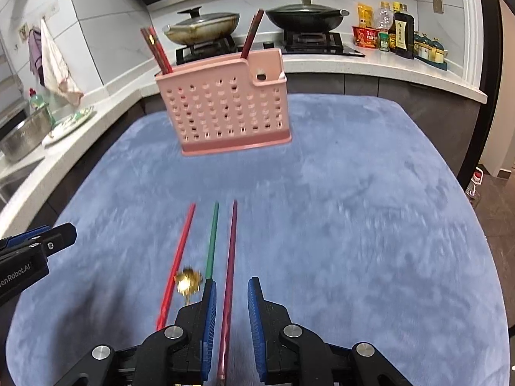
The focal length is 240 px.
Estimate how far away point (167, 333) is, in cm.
7.3
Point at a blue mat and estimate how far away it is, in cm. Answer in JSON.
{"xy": [363, 239], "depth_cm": 22.5}
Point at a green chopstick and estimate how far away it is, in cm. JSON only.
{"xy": [212, 239], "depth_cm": 26.6}
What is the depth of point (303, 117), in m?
0.402
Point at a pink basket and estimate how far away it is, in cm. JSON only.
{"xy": [229, 104], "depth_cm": 30.9}
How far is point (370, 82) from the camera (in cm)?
54.7
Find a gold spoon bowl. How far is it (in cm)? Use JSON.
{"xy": [188, 280], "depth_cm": 22.5}
